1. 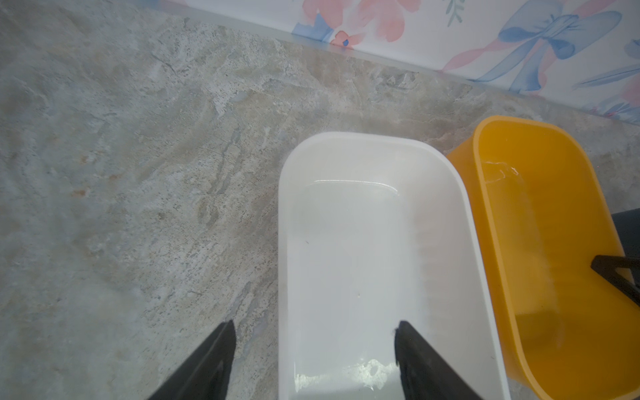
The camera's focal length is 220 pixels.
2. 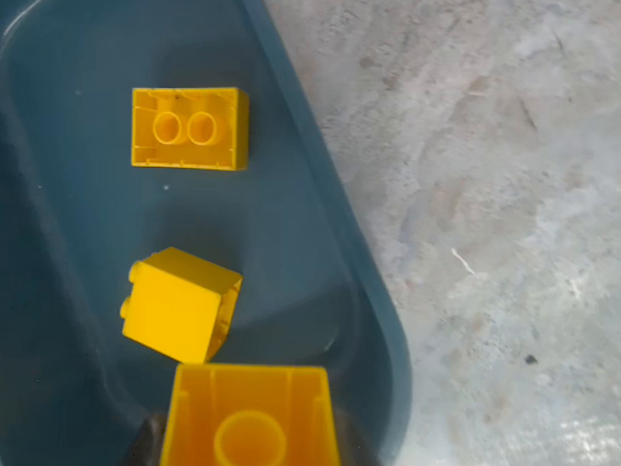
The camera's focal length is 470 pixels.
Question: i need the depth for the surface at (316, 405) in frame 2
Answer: About 85 millimeters

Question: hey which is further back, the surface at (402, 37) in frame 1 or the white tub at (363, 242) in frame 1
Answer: The surface at (402, 37) in frame 1

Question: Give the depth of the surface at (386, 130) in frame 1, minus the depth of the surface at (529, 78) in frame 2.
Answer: 84 millimeters

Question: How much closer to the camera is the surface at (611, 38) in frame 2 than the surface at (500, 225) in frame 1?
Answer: 84 millimeters

